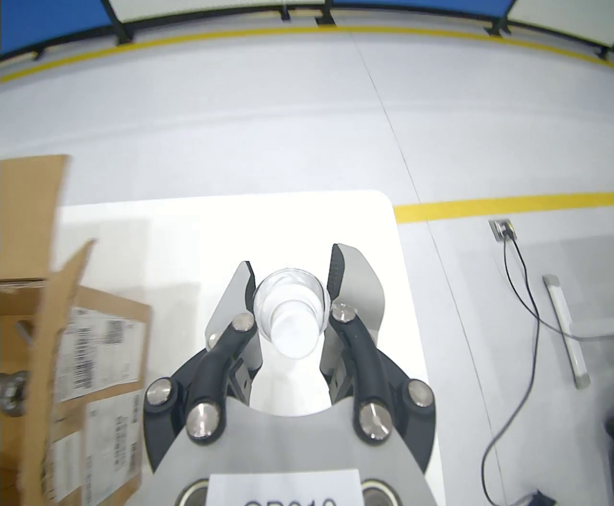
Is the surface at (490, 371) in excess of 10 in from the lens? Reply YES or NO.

YES

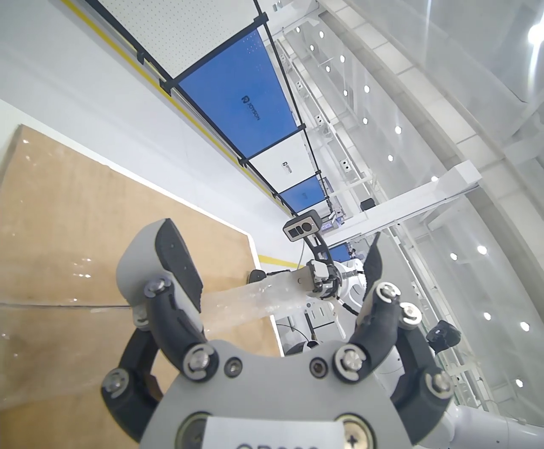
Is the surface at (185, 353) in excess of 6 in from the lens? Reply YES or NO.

NO

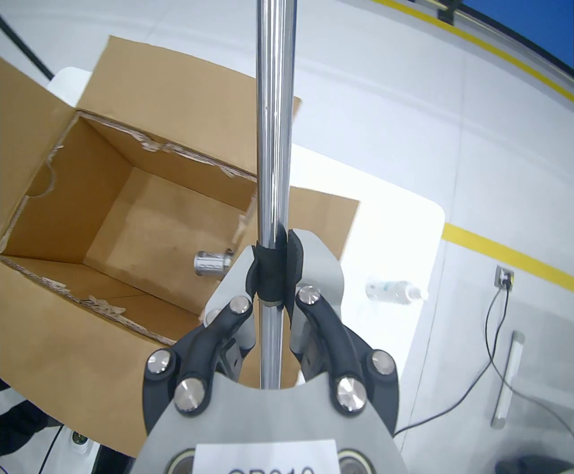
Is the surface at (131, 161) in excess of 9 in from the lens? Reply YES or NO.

YES

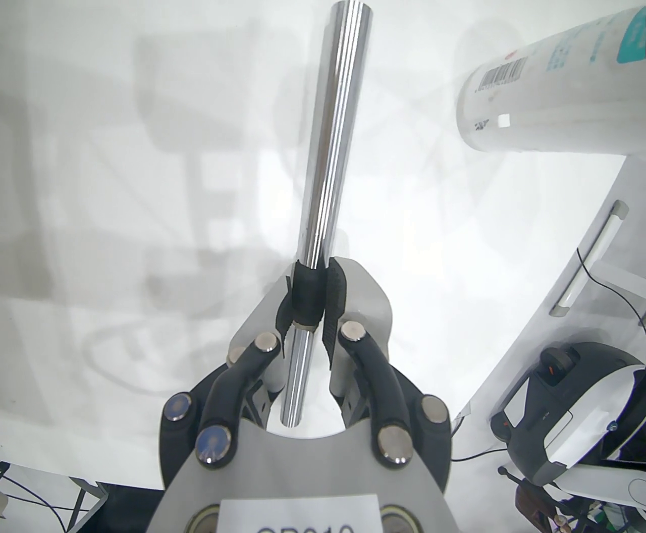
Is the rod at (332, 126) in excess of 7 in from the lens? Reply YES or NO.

NO

